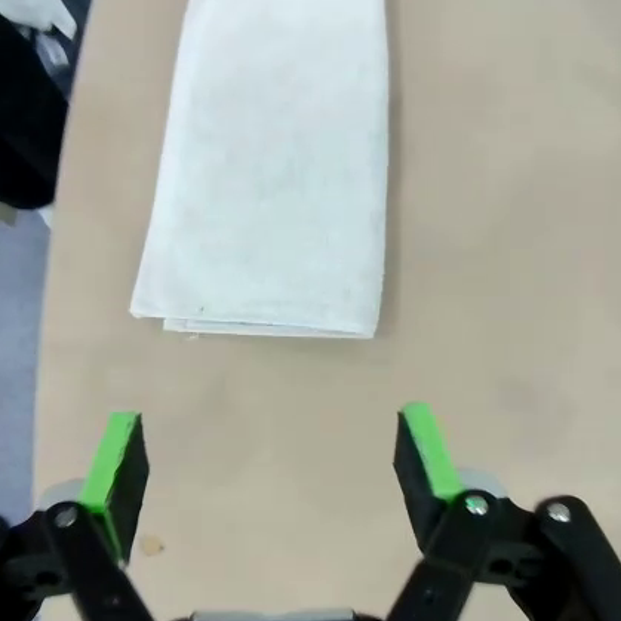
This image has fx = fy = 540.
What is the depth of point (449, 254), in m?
0.36
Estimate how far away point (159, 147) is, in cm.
41.4
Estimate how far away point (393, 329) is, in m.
0.36
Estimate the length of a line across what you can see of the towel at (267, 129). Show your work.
Real size ≈ 17.4 cm
Opposite edges: (166, 125), (387, 134)
Apparent size = sqrt((387 - 166)^2 + (134 - 125)^2) = 221 px
